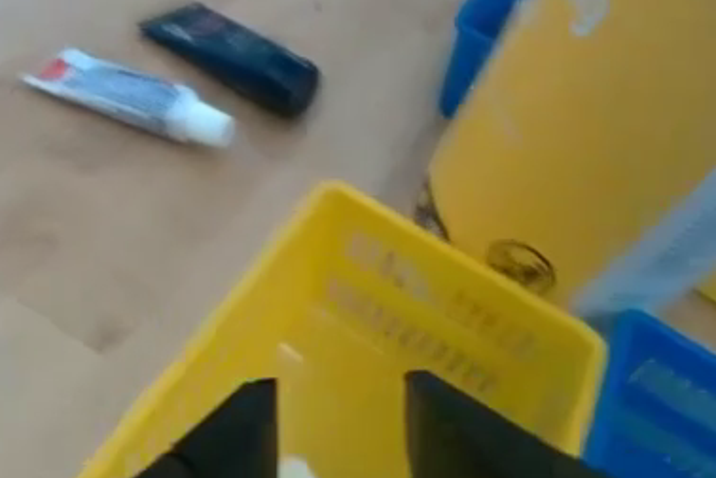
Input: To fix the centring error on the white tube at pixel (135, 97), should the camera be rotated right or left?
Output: left
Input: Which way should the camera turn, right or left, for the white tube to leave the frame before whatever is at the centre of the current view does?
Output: right
